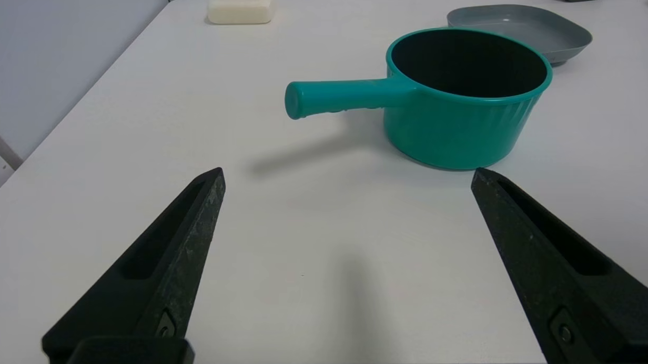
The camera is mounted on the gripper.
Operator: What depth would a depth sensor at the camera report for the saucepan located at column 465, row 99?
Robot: 0.206 meters
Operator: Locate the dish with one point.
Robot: column 520, row 26
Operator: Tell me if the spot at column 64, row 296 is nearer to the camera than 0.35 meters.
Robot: yes
